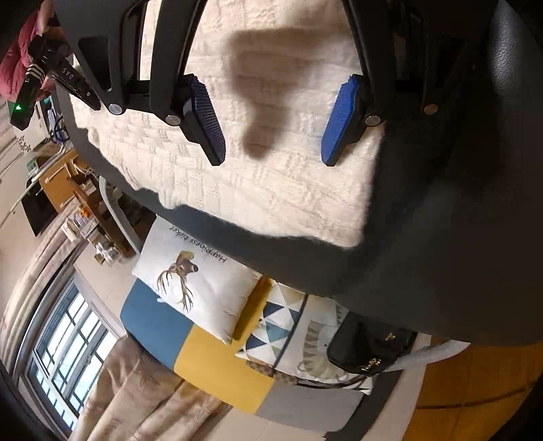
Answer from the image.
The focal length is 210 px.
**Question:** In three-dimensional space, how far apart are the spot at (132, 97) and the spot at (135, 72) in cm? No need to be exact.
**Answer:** ~1 cm

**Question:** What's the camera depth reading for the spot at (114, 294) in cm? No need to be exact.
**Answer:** ~100 cm

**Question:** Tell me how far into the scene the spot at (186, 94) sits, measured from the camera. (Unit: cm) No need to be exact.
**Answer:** ~7 cm

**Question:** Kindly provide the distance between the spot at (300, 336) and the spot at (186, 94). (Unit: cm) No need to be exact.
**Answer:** ~68 cm

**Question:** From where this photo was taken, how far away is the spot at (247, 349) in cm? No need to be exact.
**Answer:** ~59 cm

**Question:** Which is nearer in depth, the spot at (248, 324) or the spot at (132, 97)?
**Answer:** the spot at (132, 97)

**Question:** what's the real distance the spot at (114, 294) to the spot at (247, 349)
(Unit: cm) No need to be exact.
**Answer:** ~106 cm

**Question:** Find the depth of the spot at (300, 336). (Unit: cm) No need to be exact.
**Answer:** ~57 cm

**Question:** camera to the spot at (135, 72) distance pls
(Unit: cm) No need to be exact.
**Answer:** ~6 cm

